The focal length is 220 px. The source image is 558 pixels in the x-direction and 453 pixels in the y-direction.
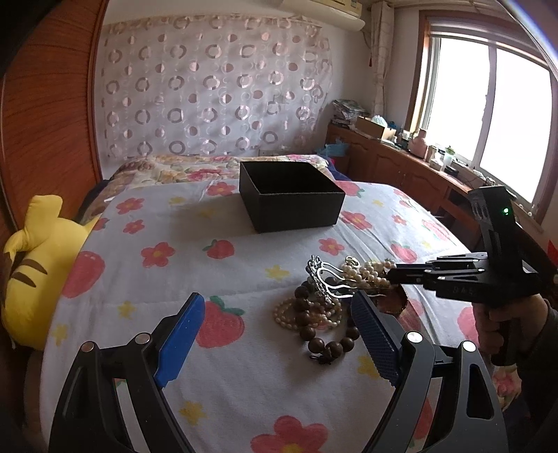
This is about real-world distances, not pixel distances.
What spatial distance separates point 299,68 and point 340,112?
0.646 metres

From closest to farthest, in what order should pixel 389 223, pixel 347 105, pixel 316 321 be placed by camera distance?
pixel 316 321 → pixel 389 223 → pixel 347 105

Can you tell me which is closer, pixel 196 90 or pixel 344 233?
pixel 344 233

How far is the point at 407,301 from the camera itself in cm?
21.4

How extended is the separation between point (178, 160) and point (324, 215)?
48.11 inches

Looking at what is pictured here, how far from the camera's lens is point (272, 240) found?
0.275 meters

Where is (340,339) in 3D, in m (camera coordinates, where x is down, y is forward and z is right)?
(0.093, 0.173, 0.055)

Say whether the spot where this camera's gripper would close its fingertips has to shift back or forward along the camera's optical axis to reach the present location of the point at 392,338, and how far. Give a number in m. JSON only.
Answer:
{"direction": "back", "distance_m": 0.061}

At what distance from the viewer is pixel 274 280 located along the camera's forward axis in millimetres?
224

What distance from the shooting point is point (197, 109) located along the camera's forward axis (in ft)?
5.307

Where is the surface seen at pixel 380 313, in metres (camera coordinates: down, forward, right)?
(0.035, 0.087, 0.047)

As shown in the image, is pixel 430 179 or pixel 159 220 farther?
pixel 430 179

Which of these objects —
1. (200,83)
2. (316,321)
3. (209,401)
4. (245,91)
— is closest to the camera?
(209,401)

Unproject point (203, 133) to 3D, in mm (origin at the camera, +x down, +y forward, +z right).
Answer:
(-990, 1785, -721)

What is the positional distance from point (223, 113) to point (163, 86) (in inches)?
25.80

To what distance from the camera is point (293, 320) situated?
185 mm

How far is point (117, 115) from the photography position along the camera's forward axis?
1.319 m

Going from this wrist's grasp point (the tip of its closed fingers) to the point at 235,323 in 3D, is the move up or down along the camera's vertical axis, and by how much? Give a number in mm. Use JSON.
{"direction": "down", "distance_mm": 42}

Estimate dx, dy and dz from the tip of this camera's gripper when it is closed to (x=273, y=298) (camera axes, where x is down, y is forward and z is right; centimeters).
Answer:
(2.5, 7.3, -0.5)

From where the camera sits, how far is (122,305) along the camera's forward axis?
0.537 ft

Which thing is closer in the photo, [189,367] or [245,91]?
[189,367]

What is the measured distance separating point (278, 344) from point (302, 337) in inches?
0.82

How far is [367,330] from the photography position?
0.289 ft

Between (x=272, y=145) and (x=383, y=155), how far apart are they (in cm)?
112.3

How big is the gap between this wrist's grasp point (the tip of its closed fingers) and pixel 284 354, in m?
0.068

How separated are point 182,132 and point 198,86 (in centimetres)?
47.6

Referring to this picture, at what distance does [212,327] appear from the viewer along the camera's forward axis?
0.169 meters
